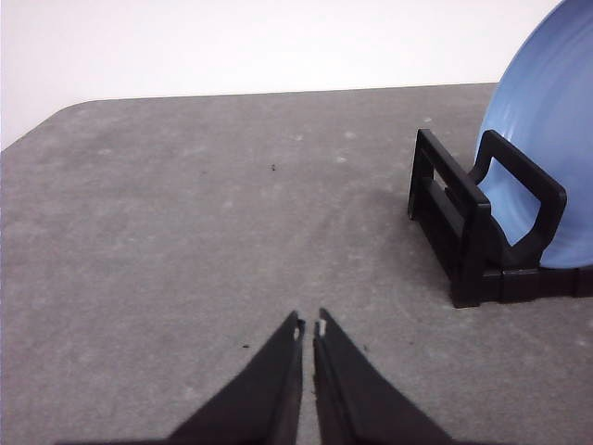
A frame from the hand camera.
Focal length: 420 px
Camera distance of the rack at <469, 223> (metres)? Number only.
0.253

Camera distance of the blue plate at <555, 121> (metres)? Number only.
0.327

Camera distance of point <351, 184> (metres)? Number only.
0.426

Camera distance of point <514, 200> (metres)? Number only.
0.330

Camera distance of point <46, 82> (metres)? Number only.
0.683

